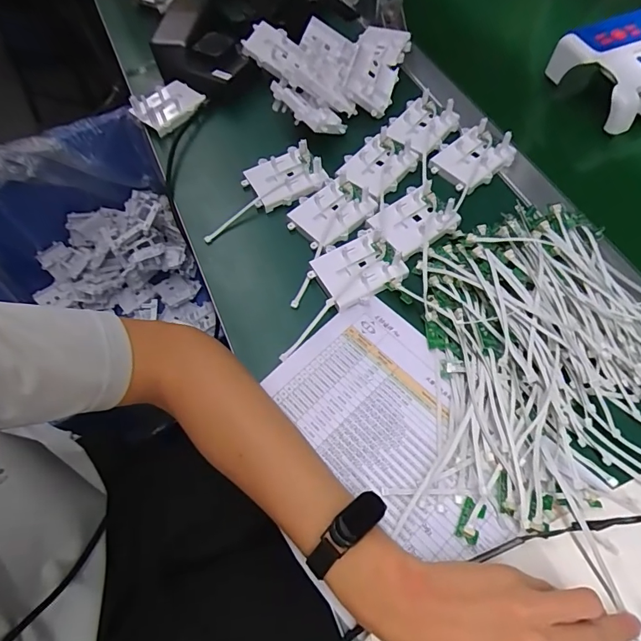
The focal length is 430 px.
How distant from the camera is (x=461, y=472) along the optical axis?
340 mm

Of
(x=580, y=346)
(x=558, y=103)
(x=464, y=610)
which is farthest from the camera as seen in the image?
(x=558, y=103)

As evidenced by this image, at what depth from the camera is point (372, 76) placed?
1.689 ft

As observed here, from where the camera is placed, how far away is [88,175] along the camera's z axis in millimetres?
786

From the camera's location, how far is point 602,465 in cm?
33.8

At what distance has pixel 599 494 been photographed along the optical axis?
12.98 inches

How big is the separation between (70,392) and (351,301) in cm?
23.9

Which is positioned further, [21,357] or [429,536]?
[429,536]

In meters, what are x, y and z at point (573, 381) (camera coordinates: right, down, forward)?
(0.213, 0.051, 0.362)

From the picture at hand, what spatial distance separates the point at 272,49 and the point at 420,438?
493mm

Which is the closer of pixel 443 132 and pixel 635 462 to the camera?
pixel 635 462

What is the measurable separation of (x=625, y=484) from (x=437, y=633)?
0.193 meters

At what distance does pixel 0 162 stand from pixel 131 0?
33.6 centimetres

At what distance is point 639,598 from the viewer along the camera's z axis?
0.303 m

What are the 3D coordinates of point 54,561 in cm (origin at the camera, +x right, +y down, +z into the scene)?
(-22.6, 20.5, 36.6)

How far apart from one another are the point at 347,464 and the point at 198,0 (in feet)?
2.083

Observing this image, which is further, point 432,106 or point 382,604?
point 432,106

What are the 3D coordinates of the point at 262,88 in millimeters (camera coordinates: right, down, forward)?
(-73, -294, 543)

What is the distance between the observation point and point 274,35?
1.767ft

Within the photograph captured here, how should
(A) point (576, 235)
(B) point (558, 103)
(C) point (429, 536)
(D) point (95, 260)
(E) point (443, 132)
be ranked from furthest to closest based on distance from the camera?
(D) point (95, 260) → (B) point (558, 103) → (E) point (443, 132) → (A) point (576, 235) → (C) point (429, 536)

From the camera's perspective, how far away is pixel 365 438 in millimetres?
360

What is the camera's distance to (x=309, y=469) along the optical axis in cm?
30.8

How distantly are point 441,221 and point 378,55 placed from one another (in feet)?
0.853
